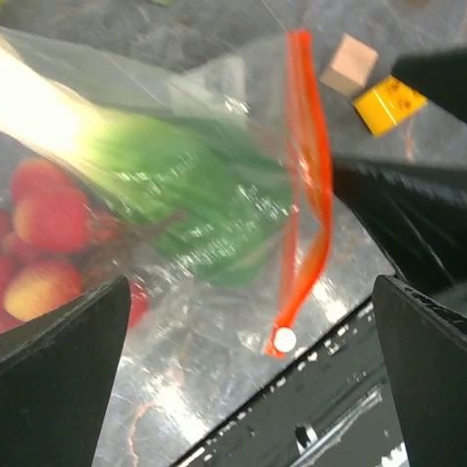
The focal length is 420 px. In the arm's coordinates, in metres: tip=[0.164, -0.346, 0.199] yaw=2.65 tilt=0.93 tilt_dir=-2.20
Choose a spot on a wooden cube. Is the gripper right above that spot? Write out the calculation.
Wooden cube: pixel (345, 75)
Going straight down, the gripper lands at: (211, 267)
Gap right in the picture: about 0.099 m
Gap up in the picture: about 0.147 m
Picture right, in the arm's axes = (cos(yaw), sin(yaw)) = (cos(2.65), sin(2.65)) = (-0.882, 0.472)
Picture up, in the arm's axes = (-sin(yaw), cos(yaw)) = (-0.472, -0.882)
Move = gap right * picture right + gap up * picture up = 0.099 * (-0.882, 0.472) + 0.147 * (-0.472, -0.882) = (-0.157, -0.083) m
Goal = tip + move = (0.164, -0.346) + (-0.157, -0.083) = (0.007, -0.429) m
Distance to move = sqrt((-0.157)^2 + (-0.083)^2) = 0.178 m
Lined up (within 0.02 m)? 0.178 >= 0.02, so no
